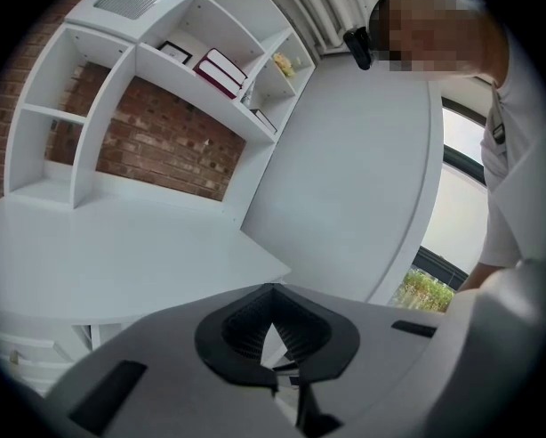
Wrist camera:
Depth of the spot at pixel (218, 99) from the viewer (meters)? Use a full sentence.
In this image, the depth of the spot at pixel (218, 99) is roughly 0.391m.
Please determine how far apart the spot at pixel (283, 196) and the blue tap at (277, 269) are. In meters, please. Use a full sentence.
I can't tell, because I don't see any blue tap.
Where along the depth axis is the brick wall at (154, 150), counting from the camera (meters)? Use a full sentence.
Judging by eye, the brick wall at (154, 150) is 0.483m from the camera.
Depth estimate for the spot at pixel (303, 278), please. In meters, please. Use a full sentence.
The z-distance from the camera to the spot at pixel (303, 278) is 0.834m.
